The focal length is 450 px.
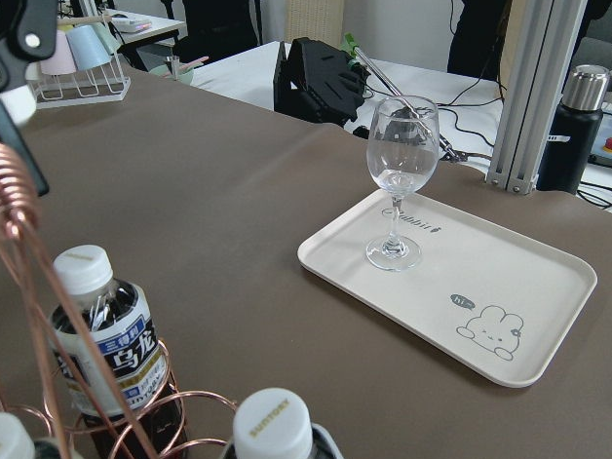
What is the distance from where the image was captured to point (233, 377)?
447 millimetres

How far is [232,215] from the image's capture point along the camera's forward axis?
2.190 ft

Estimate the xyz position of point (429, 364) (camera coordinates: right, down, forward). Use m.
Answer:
(0.122, 0.134, 0.446)

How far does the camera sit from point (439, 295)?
20.30 inches

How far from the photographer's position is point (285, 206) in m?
0.680

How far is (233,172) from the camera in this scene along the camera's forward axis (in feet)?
2.514

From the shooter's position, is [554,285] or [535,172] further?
[535,172]

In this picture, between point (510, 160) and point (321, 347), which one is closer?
point (321, 347)

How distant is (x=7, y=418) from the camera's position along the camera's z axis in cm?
20.8

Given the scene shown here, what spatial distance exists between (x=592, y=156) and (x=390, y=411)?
78.5cm

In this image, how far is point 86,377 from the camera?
28.1 cm

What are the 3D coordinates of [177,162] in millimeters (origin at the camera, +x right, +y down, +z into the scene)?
(-230, -121, 810)

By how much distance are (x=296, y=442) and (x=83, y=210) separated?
63.4cm

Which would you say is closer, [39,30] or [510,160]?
[39,30]

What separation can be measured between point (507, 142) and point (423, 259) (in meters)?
0.225

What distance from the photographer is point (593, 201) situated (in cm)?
82.1

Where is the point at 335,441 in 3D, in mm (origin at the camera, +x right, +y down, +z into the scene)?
(26, 184, 390)

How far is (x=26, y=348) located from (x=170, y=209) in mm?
274

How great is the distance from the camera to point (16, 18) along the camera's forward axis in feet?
0.507

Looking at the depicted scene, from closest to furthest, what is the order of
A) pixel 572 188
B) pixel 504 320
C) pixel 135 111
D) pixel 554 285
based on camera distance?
1. pixel 504 320
2. pixel 554 285
3. pixel 572 188
4. pixel 135 111

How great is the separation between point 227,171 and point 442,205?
0.362 metres

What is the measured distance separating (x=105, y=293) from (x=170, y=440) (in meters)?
0.147

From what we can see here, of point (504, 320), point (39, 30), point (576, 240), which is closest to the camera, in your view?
point (39, 30)
